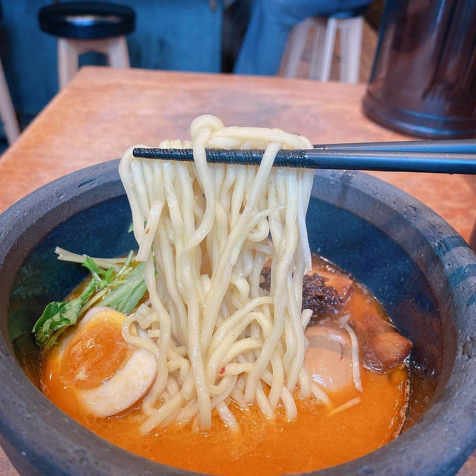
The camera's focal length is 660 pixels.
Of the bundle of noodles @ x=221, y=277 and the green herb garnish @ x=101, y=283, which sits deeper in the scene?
The green herb garnish, it's more distant.
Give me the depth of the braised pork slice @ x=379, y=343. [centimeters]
30 cm.
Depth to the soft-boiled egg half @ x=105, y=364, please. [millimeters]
282 mm or so.
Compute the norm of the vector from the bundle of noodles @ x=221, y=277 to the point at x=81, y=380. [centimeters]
They're about 7 cm apart.
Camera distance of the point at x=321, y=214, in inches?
Estimated at 13 in.
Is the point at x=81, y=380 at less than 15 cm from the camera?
no
